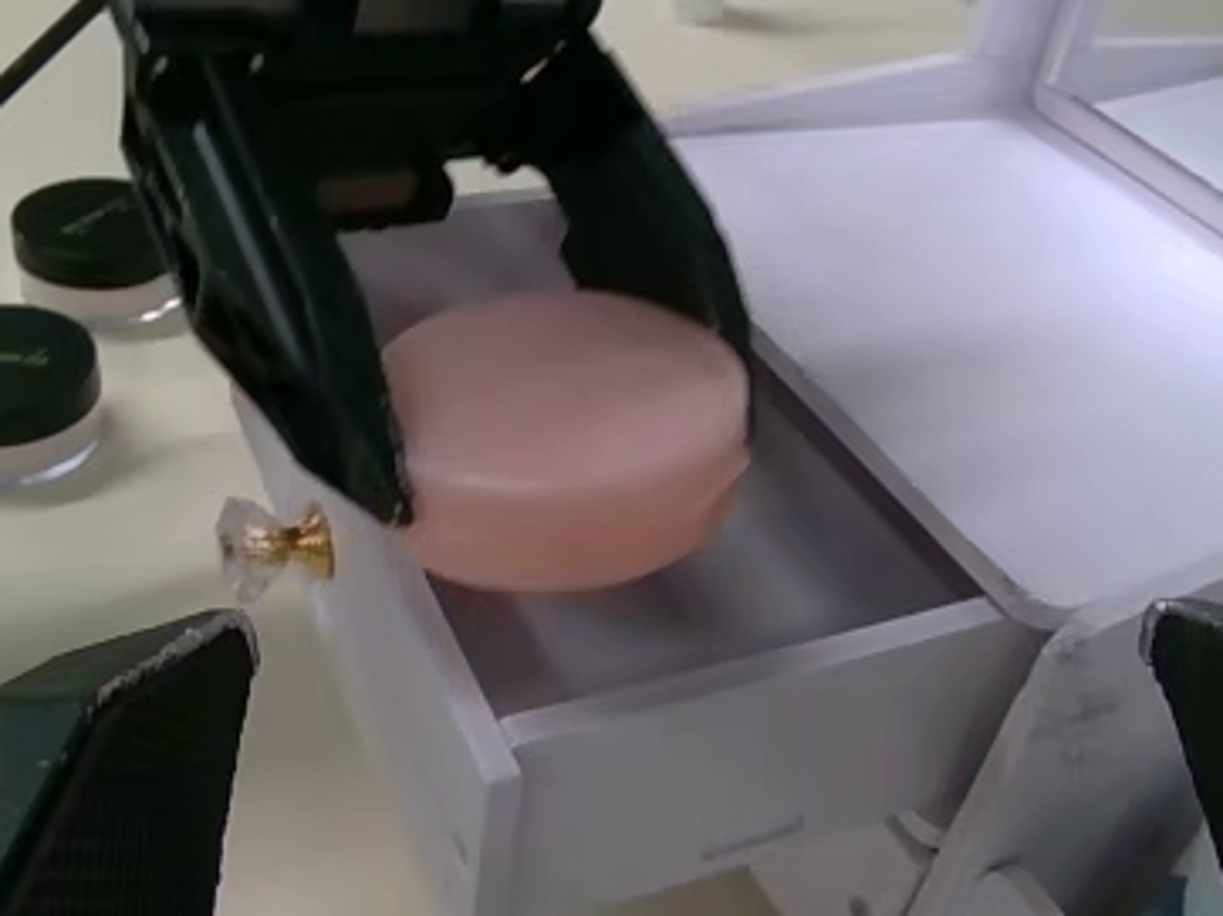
Let's figure out how wide the round pink compact at pixel 559,434 is. [centimetres] Just the number.
4.6
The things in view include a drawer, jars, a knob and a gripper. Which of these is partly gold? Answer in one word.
Knob
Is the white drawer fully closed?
No, it's open.
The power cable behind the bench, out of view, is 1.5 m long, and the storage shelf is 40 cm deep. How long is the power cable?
The power cable is 1.5 m long.
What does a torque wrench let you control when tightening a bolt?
How much turning force is applied.
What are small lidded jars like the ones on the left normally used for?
Holding creams or powders.
